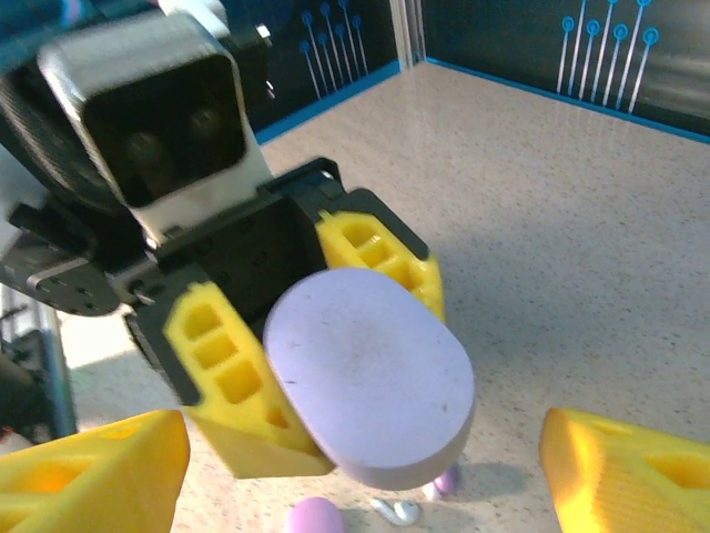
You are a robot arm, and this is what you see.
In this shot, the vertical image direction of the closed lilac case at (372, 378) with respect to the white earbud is up.
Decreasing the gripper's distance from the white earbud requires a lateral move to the right.
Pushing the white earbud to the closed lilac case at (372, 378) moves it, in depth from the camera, closer
